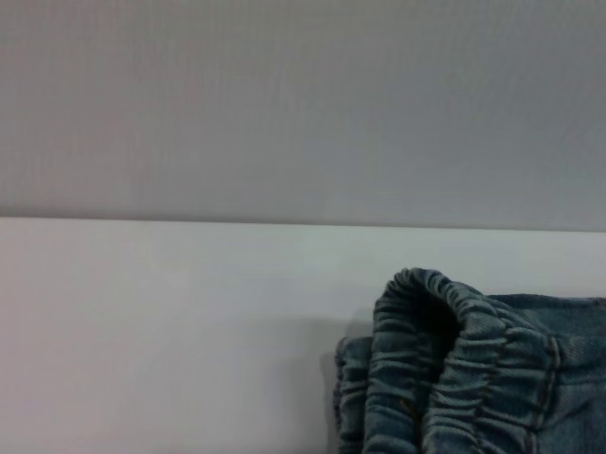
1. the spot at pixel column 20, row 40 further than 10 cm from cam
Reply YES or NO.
YES.
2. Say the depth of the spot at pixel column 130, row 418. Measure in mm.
Approximately 227 mm.
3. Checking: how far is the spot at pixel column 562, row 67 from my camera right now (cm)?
Approximately 26.8 cm.
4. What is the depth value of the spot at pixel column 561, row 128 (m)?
Approximately 0.293 m.
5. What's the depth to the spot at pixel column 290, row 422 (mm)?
Approximately 235 mm.
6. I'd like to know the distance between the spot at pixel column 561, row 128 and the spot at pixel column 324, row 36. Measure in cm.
Approximately 13.4 cm.
